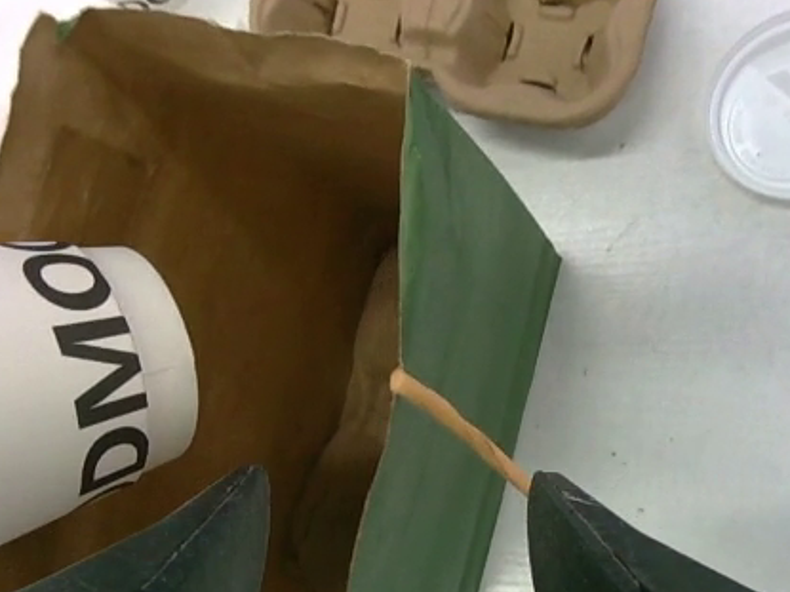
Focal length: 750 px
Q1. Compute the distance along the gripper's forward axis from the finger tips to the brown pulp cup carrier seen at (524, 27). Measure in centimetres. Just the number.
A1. 33.5

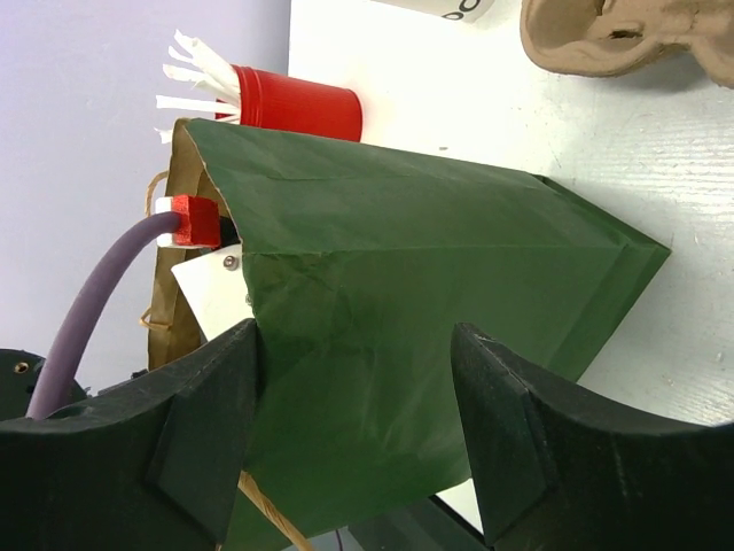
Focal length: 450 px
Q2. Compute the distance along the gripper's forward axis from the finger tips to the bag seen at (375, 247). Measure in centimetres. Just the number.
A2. 2.6

